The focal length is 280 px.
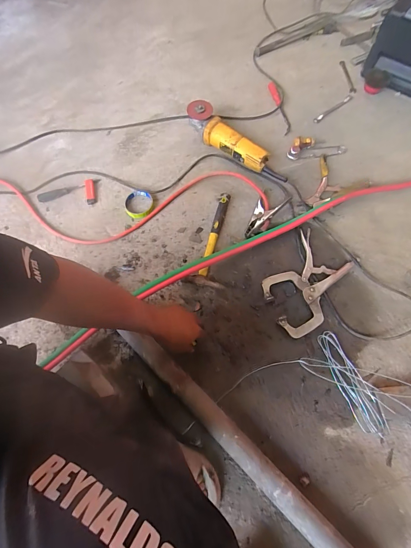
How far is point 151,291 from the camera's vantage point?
2.150 ft

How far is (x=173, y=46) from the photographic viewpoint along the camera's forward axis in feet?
3.551

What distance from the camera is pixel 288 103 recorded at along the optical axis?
3.029 feet

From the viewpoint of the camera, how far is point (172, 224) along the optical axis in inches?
31.06

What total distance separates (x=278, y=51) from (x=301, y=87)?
21.2 cm

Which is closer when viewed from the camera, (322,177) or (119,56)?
(322,177)

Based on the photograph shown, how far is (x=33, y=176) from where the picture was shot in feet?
2.810

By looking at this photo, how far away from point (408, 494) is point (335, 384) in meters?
0.223

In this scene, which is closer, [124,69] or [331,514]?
[331,514]

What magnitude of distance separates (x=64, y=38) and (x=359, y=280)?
138.9cm

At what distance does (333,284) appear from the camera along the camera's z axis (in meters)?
0.701

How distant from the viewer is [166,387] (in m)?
0.590

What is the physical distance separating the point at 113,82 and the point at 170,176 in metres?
0.508

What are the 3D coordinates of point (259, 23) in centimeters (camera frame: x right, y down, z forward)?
(21.1, -97.4, 110.3)

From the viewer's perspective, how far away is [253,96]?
94.5 centimetres

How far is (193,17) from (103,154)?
72.5 cm

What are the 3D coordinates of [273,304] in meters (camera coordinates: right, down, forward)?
(0.165, 0.074, 0.690)

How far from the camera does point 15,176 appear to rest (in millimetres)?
851

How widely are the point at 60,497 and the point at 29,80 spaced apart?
1.277m

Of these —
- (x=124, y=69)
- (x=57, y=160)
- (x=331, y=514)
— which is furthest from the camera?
(x=124, y=69)

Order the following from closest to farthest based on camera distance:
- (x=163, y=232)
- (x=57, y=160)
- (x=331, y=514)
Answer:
(x=331, y=514), (x=163, y=232), (x=57, y=160)

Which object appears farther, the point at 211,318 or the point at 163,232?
the point at 163,232

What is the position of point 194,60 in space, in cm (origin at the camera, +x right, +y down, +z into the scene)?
(-4.1, -78.1, 103.6)
